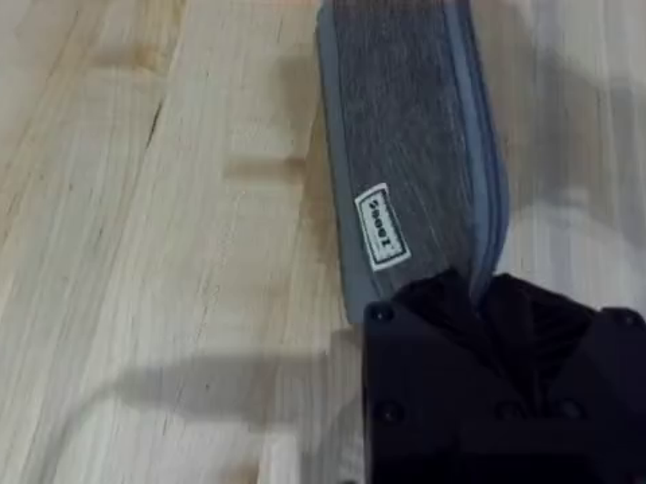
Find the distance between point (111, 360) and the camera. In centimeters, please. 24.7 centimeters.
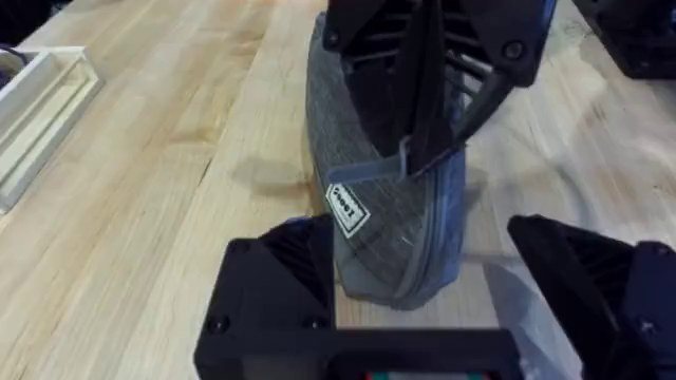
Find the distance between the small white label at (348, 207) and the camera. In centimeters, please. 22.0 centimeters.
